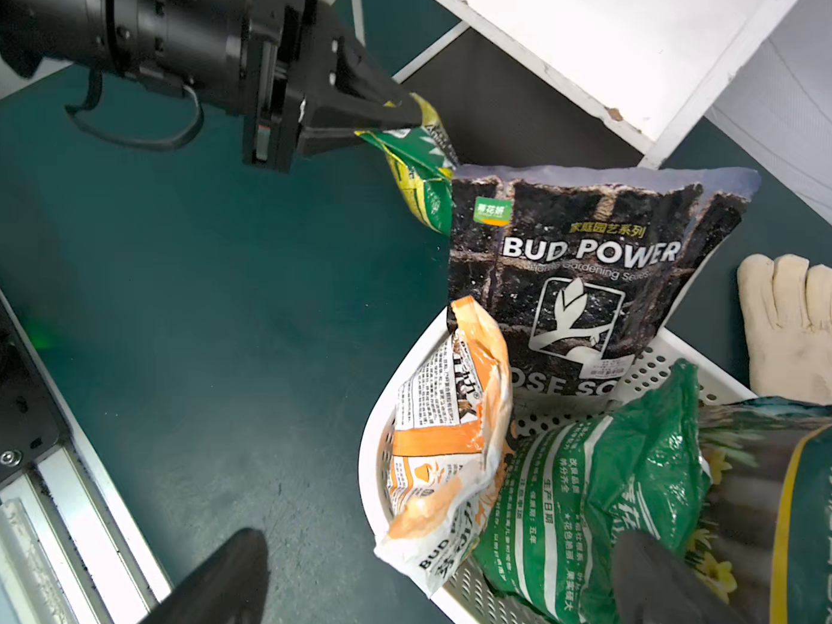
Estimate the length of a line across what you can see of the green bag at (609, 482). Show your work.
True size ~ 15.2 cm
Opposite edges: (530, 604), (688, 362)
Size in the image = sqrt((688 - 530)**2 + (604 - 362)**2) = 289 px
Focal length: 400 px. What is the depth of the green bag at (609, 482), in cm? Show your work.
Distance = focal length * true size / size in the image = 400 * 15.2 / 289 = 21.0 cm
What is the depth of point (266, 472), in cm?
34.5
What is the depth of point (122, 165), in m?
0.432
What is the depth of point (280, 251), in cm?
41.5
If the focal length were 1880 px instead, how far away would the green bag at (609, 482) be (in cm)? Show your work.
Distance = focal length * true size / size in the image = 1880 * 15.2 / 289 = 98.9 cm
